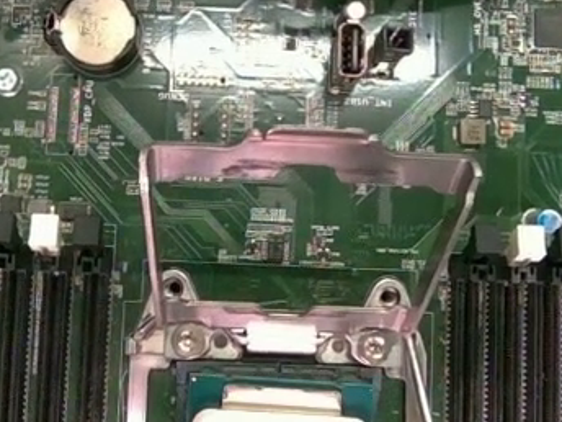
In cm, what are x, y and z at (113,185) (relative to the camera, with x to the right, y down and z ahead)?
(-4.4, -0.7, 16.7)

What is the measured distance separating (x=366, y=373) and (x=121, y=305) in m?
0.06

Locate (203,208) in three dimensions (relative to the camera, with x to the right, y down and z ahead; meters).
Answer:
(-0.020, -0.001, 0.169)

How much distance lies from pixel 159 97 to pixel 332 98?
46 millimetres

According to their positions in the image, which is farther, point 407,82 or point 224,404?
point 407,82

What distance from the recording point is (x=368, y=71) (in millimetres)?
176

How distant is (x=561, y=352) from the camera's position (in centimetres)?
16.8

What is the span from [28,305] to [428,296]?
0.10m

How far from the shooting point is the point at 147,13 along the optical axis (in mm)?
172

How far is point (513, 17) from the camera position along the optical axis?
0.591ft

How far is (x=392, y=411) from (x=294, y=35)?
10.1cm

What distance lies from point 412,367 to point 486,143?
62 mm

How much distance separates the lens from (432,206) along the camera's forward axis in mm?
174

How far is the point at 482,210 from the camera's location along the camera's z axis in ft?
0.57

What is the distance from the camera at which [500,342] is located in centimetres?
16.8

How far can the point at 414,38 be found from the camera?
177mm

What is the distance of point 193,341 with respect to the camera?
160 mm

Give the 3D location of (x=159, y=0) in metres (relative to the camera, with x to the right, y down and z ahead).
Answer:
(-0.033, -0.057, 0.172)

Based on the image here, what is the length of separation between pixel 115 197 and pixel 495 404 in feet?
0.36

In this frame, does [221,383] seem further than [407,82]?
No
